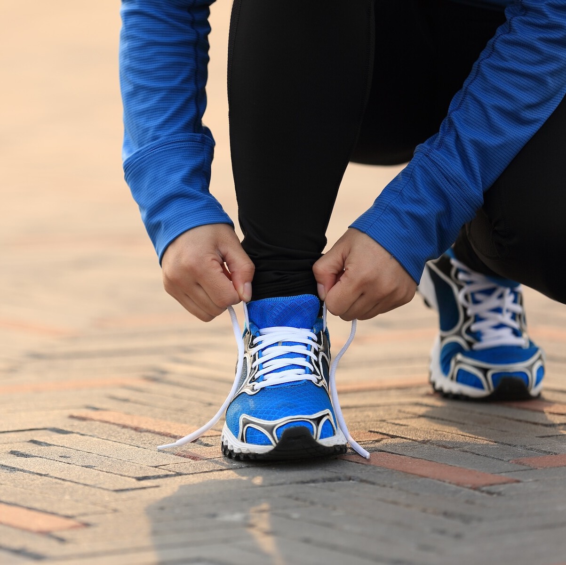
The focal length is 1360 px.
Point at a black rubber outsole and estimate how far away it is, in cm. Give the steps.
Position in the image: (290, 447)
Edge pixels: (224, 453), (345, 444)
Span in pixels = √((345 - 224)² + (453 - 444)²) = 121 px
Real span ≈ 9.9 cm
Distance = focal length × real span / span in pixels = 1360 × 9.9 / 121 = 111.3 cm
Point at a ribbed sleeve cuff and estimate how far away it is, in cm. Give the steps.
Position in the image: (418, 214)
Edge pixels: (383, 246), (453, 181)
Span in pixels = √((453 - 383)² + (246 - 181)²) = 96 px
Real span ≈ 8.2 cm
Distance = focal length × real span / span in pixels = 1360 × 8.2 / 96 = 116.2 cm
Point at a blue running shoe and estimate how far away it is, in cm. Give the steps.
Position in the image: (283, 385)
Edge pixels: (279, 458), (289, 296)
Span in pixels = √((289 - 279)² + (458 - 296)²) = 162 px
Real span ≈ 13.7 cm
Distance = focal length × real span / span in pixels = 1360 × 13.7 / 162 = 115.0 cm
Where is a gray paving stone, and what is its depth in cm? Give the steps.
Position in the image: (110, 449)
Edge pixels: (30, 438), (178, 461)
Span in pixels = √((178 - 30)² + (461 - 438)²) = 150 px
Real span ≈ 13.1 cm
Distance = focal length × real span / span in pixels = 1360 × 13.1 / 150 = 118.8 cm
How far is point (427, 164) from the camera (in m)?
1.173
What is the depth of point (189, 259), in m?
1.148
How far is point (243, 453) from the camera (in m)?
1.134
